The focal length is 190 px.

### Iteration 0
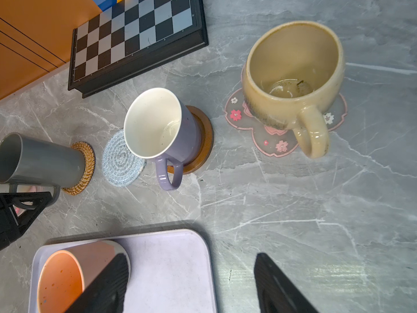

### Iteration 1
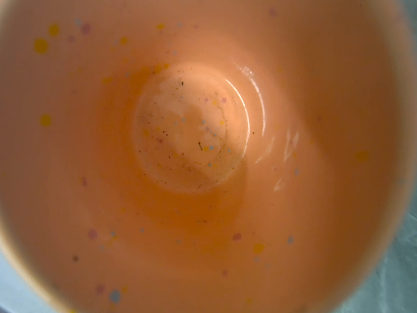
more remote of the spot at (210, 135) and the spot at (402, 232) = spot at (402, 232)
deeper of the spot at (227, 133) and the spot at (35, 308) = spot at (35, 308)
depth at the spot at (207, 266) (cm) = 7.4
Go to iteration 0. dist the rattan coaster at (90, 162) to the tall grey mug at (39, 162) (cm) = 8.7
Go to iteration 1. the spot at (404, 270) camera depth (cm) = 16.3
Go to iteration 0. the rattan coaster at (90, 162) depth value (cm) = 37.4
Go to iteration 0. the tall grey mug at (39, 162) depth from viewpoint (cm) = 29.5
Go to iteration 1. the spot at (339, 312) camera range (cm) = 16.6
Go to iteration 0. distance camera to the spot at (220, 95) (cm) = 31.8
